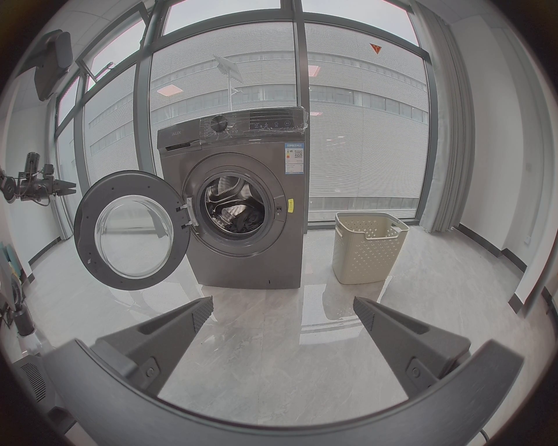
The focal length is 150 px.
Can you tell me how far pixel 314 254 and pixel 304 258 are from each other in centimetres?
8.9

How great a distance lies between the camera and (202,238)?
2.167 feet

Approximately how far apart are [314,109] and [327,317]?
1369 millimetres

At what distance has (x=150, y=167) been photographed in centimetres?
114.4

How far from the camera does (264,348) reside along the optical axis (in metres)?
0.50

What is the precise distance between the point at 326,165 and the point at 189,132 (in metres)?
1.05

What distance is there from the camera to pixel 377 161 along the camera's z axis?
1.19 m

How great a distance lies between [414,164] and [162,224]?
208.5 centimetres

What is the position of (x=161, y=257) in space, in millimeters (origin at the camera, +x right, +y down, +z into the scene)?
(-474, 140, 508)

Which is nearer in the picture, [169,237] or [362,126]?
[169,237]

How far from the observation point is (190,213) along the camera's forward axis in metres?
0.60

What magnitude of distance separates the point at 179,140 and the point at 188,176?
144 mm

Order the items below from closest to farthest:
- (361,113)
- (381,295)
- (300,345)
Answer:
1. (300,345)
2. (381,295)
3. (361,113)

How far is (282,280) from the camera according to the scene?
747 mm

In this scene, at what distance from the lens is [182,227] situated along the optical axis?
559 millimetres

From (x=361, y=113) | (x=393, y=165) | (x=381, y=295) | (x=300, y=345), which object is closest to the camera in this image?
(x=300, y=345)

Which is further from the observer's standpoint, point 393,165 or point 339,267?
point 393,165

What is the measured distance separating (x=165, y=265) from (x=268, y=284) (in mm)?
499

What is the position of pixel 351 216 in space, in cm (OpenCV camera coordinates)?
(43.1, -3.8, 85.9)

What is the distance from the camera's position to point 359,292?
0.72 m

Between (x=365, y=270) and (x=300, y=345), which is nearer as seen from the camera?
(x=300, y=345)

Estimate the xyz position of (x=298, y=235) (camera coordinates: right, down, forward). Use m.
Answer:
(0.082, 0.053, 0.631)

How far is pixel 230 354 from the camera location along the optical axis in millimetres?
462
